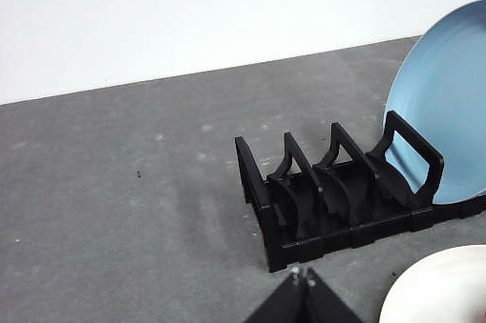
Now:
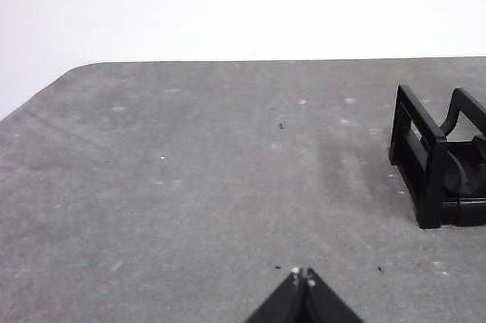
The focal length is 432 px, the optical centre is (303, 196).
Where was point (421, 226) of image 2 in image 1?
[270, 270]
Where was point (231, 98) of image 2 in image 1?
[84, 145]
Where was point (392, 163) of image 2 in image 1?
[247, 201]
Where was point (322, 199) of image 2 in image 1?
[182, 259]
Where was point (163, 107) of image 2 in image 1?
[11, 170]
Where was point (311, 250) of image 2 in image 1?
[173, 320]
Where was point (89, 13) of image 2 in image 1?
out of view
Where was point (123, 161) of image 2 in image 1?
out of view
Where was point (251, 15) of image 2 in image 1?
[91, 43]
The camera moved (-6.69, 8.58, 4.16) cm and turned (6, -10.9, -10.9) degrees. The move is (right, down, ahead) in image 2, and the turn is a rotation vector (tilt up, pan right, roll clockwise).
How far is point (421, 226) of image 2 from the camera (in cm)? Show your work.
In image 1: (270, 270)
Lens distortion: small
With the camera's turn undone = (270, 270) rotated by (-6, 10.9, 10.9) degrees = (334, 318)
Disparity in y = 318 − 226 = 92 px
Pixels from centre = 318 − 196 = 122 px
Depth = (focal length × move down − pixels from centre × move ahead) ÷ disparity = (432 × 8.58 − 122 × 4.16) ÷ 92 = (3706.56 − 507.52) ÷ 92 = 3199.04 ÷ 92 = 34.8 cm
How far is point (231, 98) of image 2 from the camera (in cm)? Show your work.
In image 1: (84, 145)
Lens distortion: small
With the camera's turn undone = (84, 145) rotated by (-6, 10.9, 10.9) degrees = (189, 163)
Disparity in y = 163 − 98 = 65 px
Pixels from centre = 163 − 196 = -33 px
Depth = (focal length × move down − pixels from centre × move ahead) ÷ disparity = (432 × 8.58 − (-33) × 4.16) ÷ 65 = (3706.56 − (-137.28)) ÷ 65 = 3843.84 ÷ 65 = 59.1 cm
